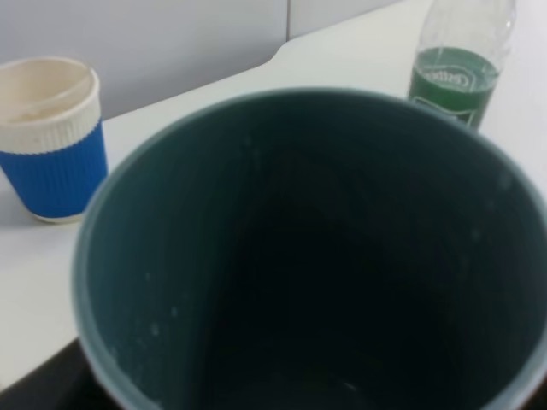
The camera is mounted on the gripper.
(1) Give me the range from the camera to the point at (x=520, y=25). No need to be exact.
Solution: 67 centimetres
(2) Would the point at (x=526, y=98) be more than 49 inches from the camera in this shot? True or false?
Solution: False
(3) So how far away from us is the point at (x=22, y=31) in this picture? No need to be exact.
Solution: 40 centimetres
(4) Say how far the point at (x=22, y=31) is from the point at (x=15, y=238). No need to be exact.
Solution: 19 centimetres
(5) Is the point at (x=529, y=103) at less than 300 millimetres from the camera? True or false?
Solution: False
